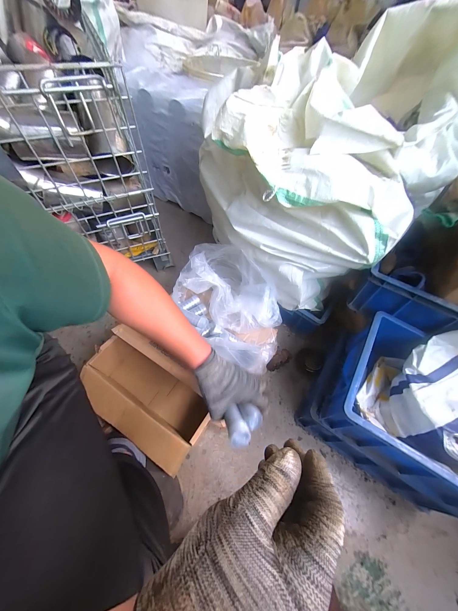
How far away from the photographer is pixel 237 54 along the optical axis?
1.19 meters

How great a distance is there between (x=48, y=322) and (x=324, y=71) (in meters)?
0.63

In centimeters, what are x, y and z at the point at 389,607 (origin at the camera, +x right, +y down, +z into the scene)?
(35.5, 66.8, 49.0)

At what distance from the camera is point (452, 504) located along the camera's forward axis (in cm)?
45.4

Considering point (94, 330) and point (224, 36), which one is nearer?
point (94, 330)

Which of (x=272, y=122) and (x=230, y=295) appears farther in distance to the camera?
(x=230, y=295)

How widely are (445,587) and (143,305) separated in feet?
3.03

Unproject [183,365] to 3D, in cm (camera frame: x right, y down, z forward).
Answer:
(-12.5, 16.6, 61.0)

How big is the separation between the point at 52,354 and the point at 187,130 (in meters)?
0.90

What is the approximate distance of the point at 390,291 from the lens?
518 mm

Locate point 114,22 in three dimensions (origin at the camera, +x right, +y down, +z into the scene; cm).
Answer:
(-46.6, -114.7, 89.9)

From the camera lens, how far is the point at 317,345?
79.5 cm

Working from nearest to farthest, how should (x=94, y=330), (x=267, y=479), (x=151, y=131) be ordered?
1. (x=267, y=479)
2. (x=94, y=330)
3. (x=151, y=131)

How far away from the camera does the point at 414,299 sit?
50.0 cm

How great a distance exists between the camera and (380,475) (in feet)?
1.93

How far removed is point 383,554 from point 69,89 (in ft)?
4.00

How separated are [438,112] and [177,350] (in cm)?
70.4

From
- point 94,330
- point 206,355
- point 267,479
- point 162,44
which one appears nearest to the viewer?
point 267,479

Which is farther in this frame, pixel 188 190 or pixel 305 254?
pixel 188 190

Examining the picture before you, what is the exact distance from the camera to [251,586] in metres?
0.12

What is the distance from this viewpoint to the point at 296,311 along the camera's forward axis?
73.4 cm

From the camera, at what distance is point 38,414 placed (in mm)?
289

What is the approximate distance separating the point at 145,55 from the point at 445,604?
215.1 cm
